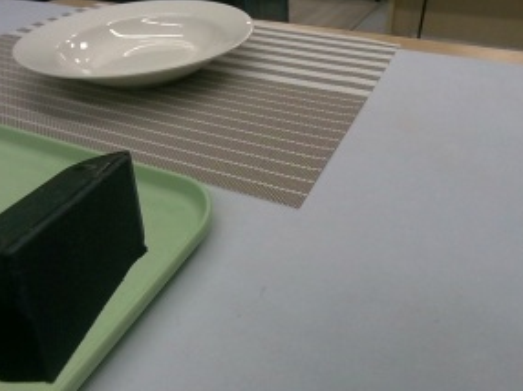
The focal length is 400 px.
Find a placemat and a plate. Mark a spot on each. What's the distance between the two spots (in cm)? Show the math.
Placemat: at (242, 126), depth ≈ 30.5 cm
Plate: at (139, 42), depth ≈ 42.6 cm
Difference in the image plane ≈ 16.7 cm
Depth difference = 42.6 - 30.5 = 12.1 cm
Distance = sqrt(difference in the image plane^2 + depth difference^2) = sqrt(16.7^2 + 12.1^2) = 20.6 cm
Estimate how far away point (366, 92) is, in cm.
35.2
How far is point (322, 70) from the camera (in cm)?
39.0
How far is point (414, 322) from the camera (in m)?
0.174
